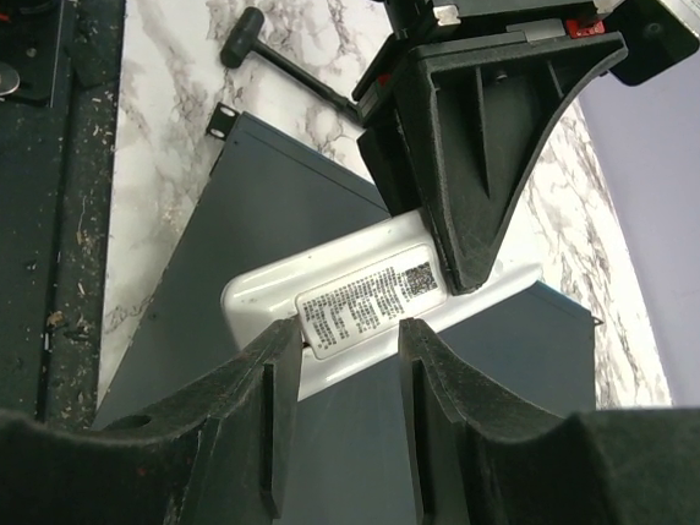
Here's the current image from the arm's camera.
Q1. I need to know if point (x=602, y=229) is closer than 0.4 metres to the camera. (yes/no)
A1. no

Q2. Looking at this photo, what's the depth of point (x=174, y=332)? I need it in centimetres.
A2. Point (x=174, y=332) sits about 31.3 centimetres away.

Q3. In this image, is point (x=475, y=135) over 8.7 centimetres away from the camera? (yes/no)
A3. yes

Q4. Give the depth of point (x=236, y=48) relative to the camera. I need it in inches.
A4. Roughly 17.7 inches from the viewpoint.

